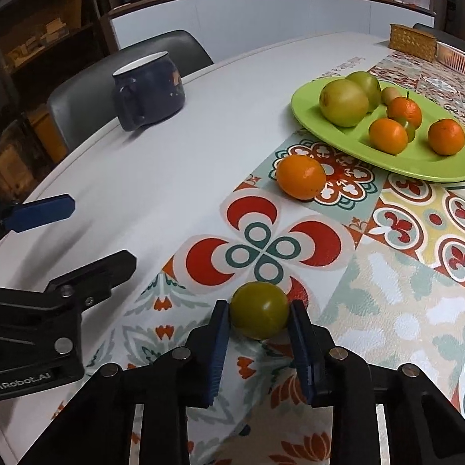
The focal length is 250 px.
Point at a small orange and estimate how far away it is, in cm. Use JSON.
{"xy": [300, 175], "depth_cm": 15.5}
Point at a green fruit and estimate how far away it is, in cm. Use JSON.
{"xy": [343, 100], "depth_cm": 18.7}
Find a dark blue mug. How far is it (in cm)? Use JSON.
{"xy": [150, 91], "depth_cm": 23.5}
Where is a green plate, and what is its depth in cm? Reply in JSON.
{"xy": [418, 161], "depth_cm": 17.3}
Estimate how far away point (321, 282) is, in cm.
13.8
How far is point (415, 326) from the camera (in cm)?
11.5
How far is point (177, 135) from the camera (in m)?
0.250
